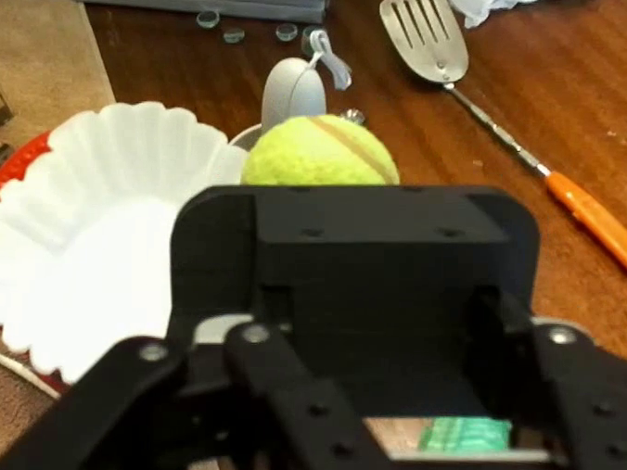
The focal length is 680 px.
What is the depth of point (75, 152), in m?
0.365
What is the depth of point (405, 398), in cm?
15.3
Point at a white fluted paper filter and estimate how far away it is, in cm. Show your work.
Pixel: (69, 275)
Edges: (31, 361), (156, 103)
Apparent size = sqrt((156 - 31)^2 + (361 - 103)^2) = 287 px
True size ≈ 14.9 cm
Distance from the camera = focal length * true size / apparent size = 680 * 14.9 / 287 = 35.3 cm
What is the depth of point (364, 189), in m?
0.166
